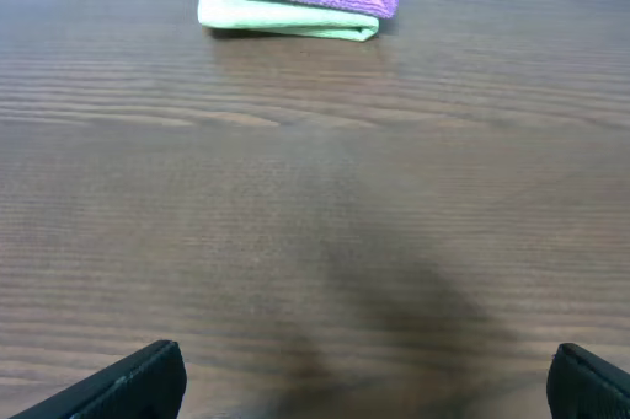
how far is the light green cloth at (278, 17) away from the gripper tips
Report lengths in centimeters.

33.5 cm

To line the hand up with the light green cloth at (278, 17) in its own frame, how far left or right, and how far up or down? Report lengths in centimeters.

left by 7.3 cm, then up by 8.0 cm

